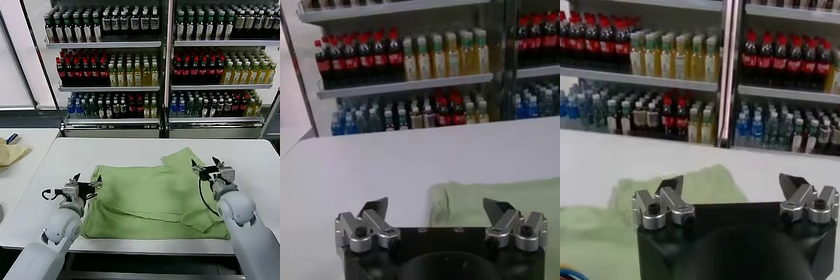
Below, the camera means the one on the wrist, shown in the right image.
Q: Is the sleeve @ (x=697, y=186) nearer than 8 inches to the camera or not? Write 1 for yes and 0 for no.
A: 0
Q: Compare the depth of pixel (x=807, y=124) and pixel (x=606, y=121). Which is farther?
A: I think pixel (x=606, y=121).
Q: Say the depth of pixel (x=633, y=20). Use inches. Round it.
A: Estimated at 54 inches.
Q: Tell me how far into the scene pixel (x=589, y=230) sits, measured from the camera. Use inches. Round it.
A: The depth is 12 inches.
Q: Estimate the distance from the camera to pixel (x=821, y=173). Use inches. Round it.
A: Somewhere near 16 inches.
Q: How far off is pixel (x=794, y=123) from whoever took this picture? Use inches. Round it.
A: Maybe 49 inches.
Q: Please report the distance between the lens and pixel (x=595, y=226). Use inches. Round it.
A: Close to 12 inches.
